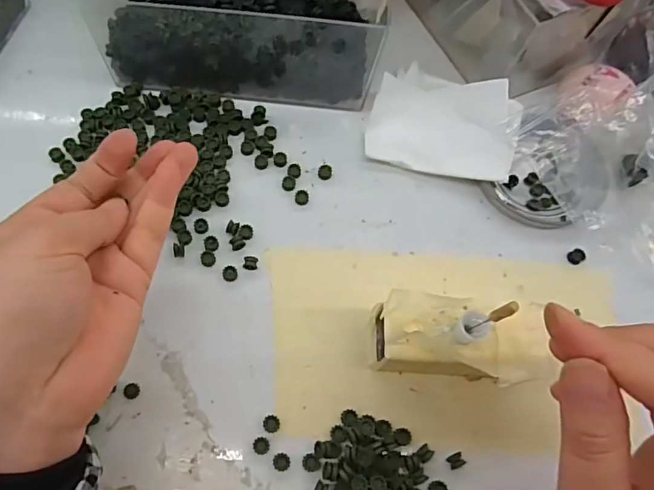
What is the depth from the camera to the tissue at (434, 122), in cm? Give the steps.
Edges: (368, 115), (516, 140)
Physical size parallel to the image plane ≈ 9.6 cm
Size in the image = √((516 − 368)² + (140 − 115)²) = 150 px
Focal length ≈ 490 px
Depth = focal length × physical size ÷ size in the image = 490 × 9.6 ÷ 150 = 31.4 cm
